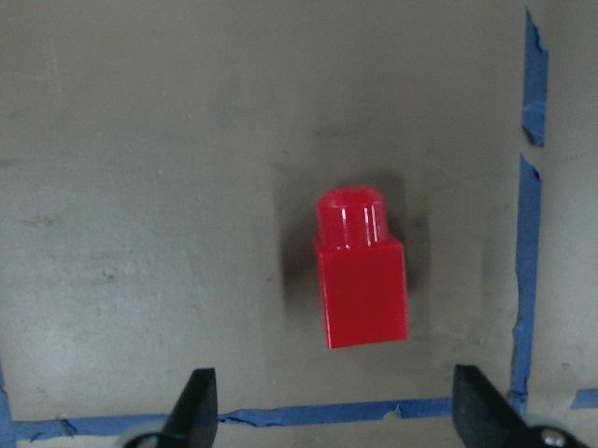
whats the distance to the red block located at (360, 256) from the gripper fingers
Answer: Looks like 4.7 cm.
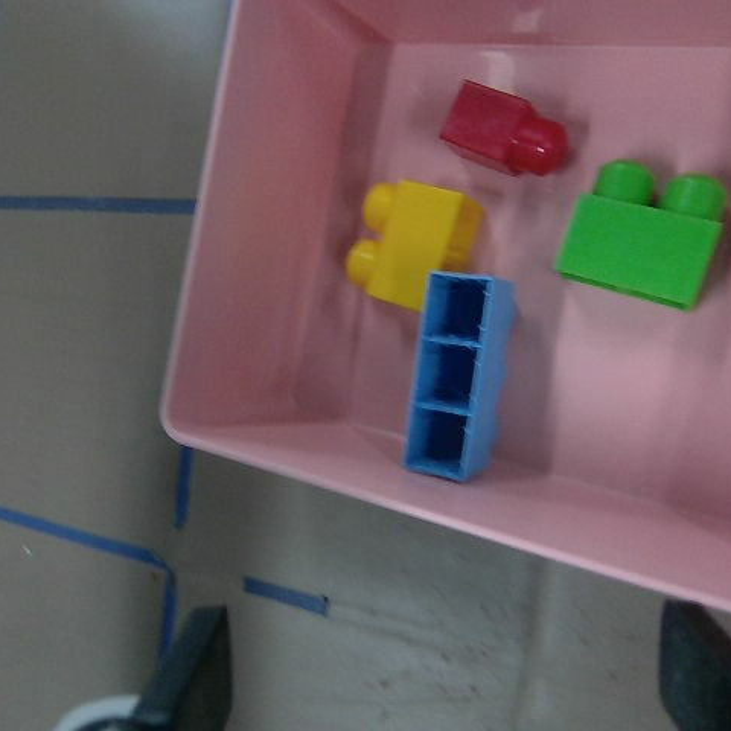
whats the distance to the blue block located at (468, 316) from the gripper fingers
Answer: Looks like 21.5 cm.
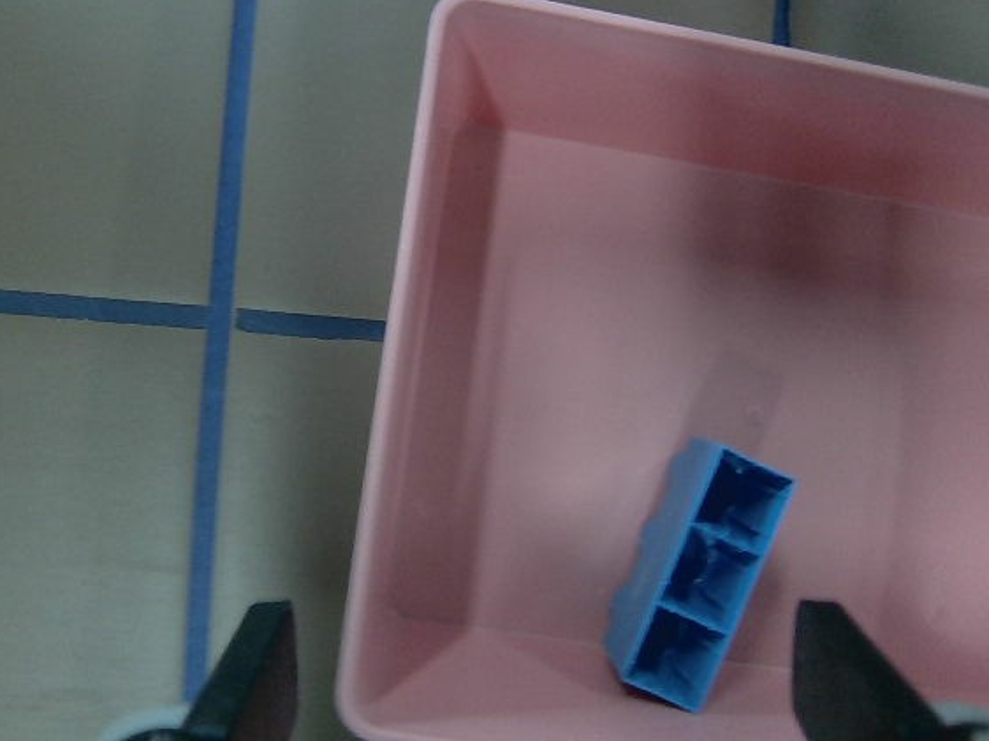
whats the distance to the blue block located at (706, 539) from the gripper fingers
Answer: Looks like 17.6 cm.
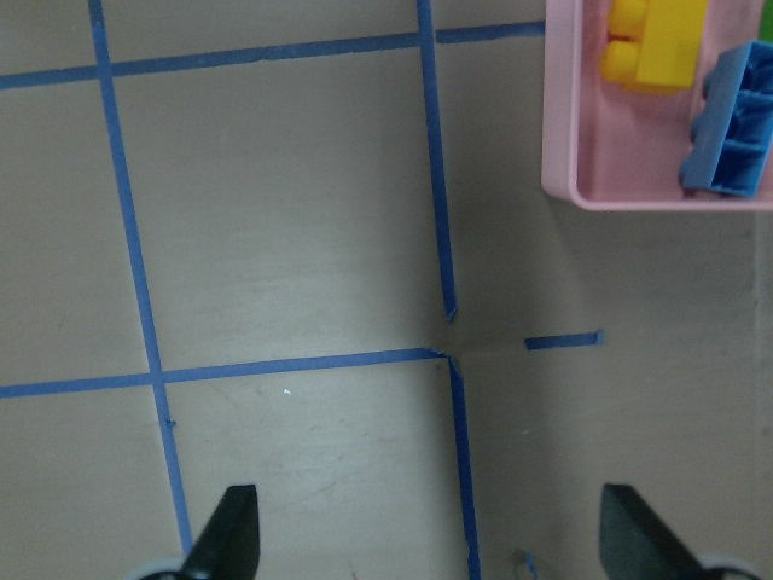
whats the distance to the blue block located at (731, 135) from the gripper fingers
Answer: Looks like 36.0 cm.
